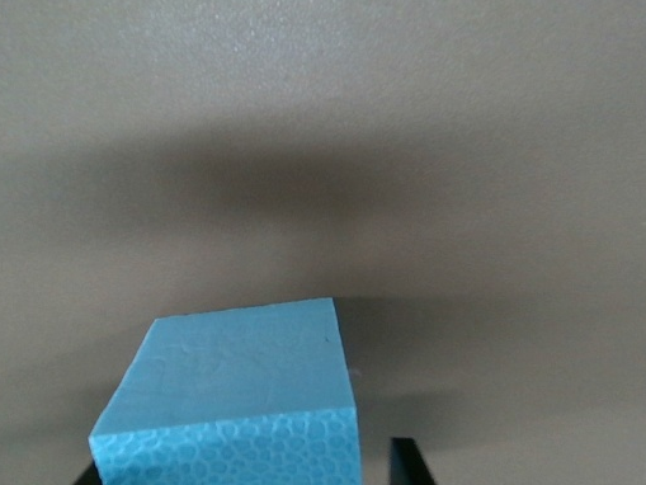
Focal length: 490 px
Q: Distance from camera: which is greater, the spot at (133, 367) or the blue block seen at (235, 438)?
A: spot at (133, 367)
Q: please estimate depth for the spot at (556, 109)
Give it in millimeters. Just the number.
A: 156
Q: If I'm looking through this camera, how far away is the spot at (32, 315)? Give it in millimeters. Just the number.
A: 161
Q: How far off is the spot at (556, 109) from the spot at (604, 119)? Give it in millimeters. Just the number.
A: 16
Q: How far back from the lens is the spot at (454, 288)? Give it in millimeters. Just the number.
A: 172
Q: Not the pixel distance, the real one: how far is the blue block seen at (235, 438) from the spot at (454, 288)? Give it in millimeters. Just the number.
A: 95
